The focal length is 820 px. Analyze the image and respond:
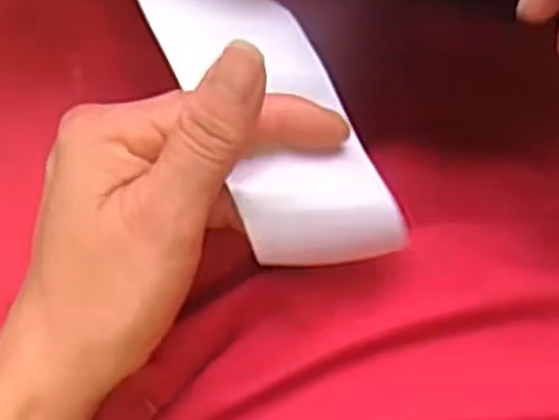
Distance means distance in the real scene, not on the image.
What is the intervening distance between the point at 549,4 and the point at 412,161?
117 millimetres

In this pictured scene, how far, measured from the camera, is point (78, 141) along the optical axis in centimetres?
26.0

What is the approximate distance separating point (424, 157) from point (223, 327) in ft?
0.390

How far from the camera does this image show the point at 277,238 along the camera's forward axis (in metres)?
0.281

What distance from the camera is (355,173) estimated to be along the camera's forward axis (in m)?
0.289

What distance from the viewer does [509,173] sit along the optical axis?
35.8 centimetres

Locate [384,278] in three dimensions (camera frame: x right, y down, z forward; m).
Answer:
(0.039, 0.025, 0.302)

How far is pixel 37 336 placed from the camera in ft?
0.841

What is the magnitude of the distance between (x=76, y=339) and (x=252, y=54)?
0.099 meters

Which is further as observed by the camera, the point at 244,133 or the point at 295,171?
the point at 295,171

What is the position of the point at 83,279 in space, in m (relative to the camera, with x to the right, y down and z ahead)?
(-0.058, 0.021, 0.251)

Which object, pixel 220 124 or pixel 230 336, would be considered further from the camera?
pixel 230 336

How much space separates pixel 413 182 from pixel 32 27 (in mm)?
169

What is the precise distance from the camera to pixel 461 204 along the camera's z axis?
326 mm

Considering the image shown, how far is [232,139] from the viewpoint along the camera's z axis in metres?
0.250

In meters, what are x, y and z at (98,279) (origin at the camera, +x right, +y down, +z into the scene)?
(-0.053, 0.021, 0.249)

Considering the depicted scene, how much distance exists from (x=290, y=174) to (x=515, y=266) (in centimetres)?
8.9

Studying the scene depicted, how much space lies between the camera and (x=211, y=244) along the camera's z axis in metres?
0.319

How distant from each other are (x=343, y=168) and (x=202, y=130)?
6.1 centimetres

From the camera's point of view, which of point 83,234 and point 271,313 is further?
point 271,313

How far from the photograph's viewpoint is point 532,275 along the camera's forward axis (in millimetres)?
289
